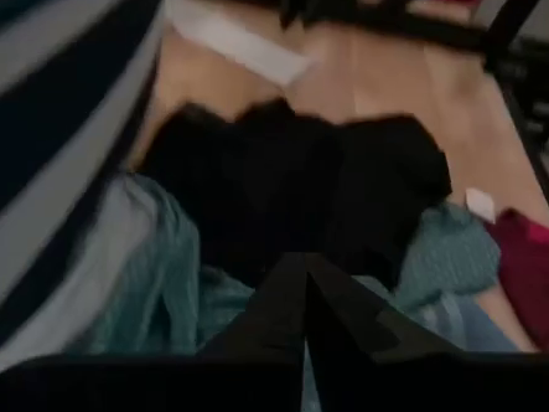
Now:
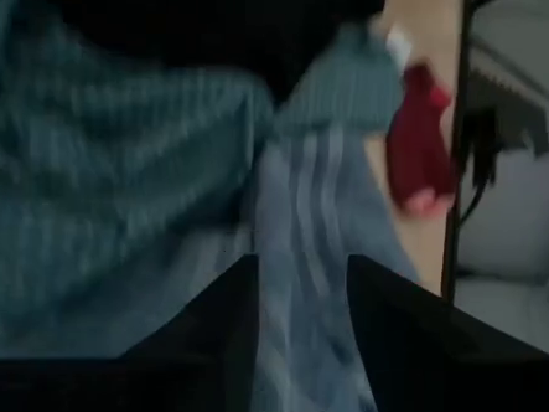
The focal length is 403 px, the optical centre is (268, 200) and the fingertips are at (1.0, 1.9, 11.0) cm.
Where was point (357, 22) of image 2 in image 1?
[434, 206]
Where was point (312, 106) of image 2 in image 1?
[420, 283]
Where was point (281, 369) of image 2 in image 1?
out of view
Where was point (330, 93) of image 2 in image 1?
[431, 268]
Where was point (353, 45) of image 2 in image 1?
[437, 220]
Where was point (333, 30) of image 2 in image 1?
[416, 219]
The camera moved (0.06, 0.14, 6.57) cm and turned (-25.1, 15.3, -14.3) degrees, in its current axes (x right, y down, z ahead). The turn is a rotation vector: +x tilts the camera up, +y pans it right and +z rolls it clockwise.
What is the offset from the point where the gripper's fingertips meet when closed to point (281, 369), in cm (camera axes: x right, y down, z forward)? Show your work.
Same point in image 1: out of view, so can't triangulate
Estimated depth ≈ 19.4 cm
Right of the camera = (x - centre x) × depth / focal length = (281 - 268) × 19.4 / 403 = 0.6 cm
Down from the camera = (y - centre y) × depth / focal length = (369 - 200) × 19.4 / 403 = 8.1 cm
Offset = (right, down, depth) - fingertips = (0.6, 8.1, 19.4) - (1.0, 1.9, 11.0) = (-0.4, 6.2, 8.4) cm
Between the fingers? no
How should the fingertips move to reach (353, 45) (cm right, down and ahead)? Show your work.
Same point in image 1: (437, 220)
Lens distortion: small, but the parallax is too slight for a reliable depth
Estimated depth ≈ 28.0 cm
Right of the camera = (x - centre x) × depth / focal length = (353 - 268) × 28.0 / 403 = 5.9 cm
Down from the camera = (y - centre y) × depth / focal length = (45 - 200) × 28.0 / 403 = -10.8 cm
Offset = (right, down, depth) - fingertips = (5.9, -10.8, 28.0) - (1.0, 1.9, 11.0) = (4.9, -12.7, 17.0) cm
Between the fingers? no
